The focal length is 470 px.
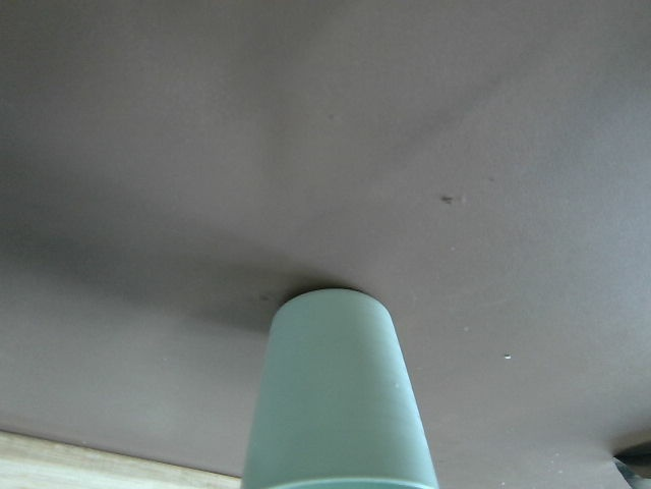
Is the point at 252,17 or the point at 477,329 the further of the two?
the point at 477,329

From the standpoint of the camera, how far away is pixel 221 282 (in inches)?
8.08

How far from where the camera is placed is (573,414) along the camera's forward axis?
0.332 m

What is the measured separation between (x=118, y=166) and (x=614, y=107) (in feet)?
0.524

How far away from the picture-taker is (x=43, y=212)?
0.171 m

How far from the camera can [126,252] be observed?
18.8cm

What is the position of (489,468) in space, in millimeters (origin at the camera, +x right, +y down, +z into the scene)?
(145, 201, 419)

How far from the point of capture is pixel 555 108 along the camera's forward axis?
14.5 cm

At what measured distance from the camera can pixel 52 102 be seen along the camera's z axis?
5.43 inches

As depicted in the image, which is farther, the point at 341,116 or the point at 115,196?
the point at 115,196

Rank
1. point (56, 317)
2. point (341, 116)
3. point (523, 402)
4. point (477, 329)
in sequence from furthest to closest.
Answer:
point (523, 402), point (477, 329), point (56, 317), point (341, 116)

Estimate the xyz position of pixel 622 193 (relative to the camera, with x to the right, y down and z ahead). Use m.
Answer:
(0.109, -0.018, 0.173)

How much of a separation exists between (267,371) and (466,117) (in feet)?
0.409

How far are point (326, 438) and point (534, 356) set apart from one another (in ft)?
0.528

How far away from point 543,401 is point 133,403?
0.266 meters

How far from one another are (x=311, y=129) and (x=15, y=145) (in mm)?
94

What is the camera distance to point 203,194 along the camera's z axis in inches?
6.56

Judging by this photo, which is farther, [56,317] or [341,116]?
[56,317]

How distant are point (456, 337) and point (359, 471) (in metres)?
0.117

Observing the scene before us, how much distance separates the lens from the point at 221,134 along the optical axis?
0.487 ft

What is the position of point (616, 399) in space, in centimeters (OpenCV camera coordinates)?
(19.5, 10.5, 31.6)

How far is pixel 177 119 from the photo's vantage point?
0.471 ft

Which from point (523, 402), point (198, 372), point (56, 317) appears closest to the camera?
point (56, 317)
